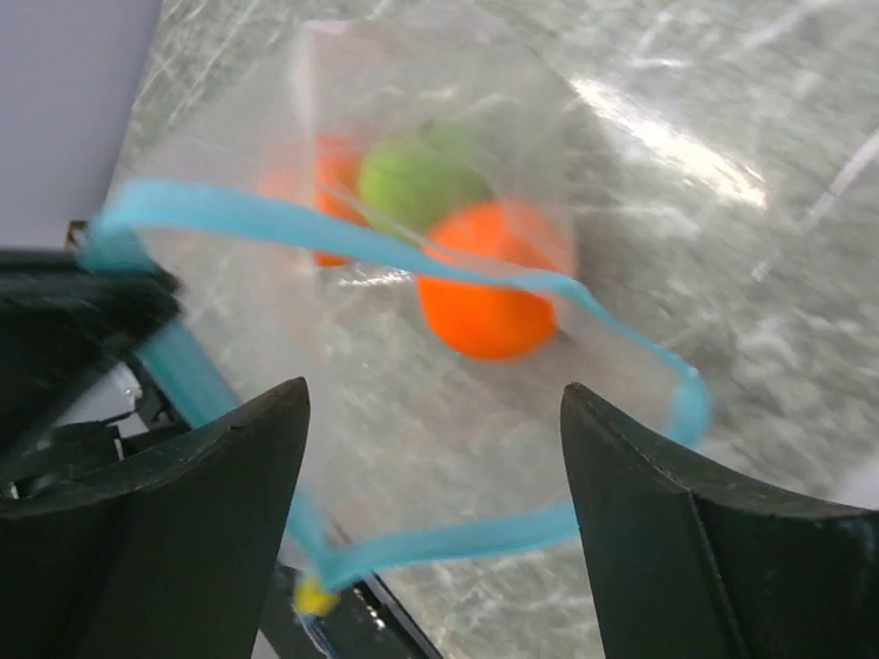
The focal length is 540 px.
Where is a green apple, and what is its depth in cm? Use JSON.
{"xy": [419, 177], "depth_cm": 31.3}
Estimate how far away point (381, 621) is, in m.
0.387
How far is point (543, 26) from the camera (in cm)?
28.6
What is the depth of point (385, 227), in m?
0.300
